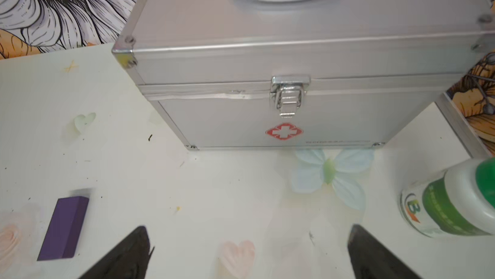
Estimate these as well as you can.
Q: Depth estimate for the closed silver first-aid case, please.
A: 14.2 centimetres.
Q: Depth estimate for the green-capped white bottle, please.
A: 14.2 centimetres.
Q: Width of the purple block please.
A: 3.5 centimetres.
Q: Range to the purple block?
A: 23.4 centimetres.
